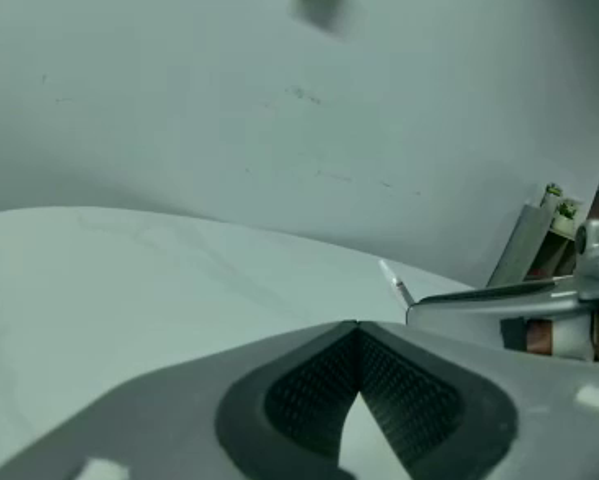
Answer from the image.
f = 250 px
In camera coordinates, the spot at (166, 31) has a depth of 35.8 cm.
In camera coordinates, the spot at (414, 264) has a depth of 71.0 cm.
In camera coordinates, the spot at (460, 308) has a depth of 11.9 cm.
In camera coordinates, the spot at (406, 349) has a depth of 8.1 cm.
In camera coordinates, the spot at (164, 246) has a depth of 40.5 cm.
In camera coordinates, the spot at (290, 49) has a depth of 40.5 cm.
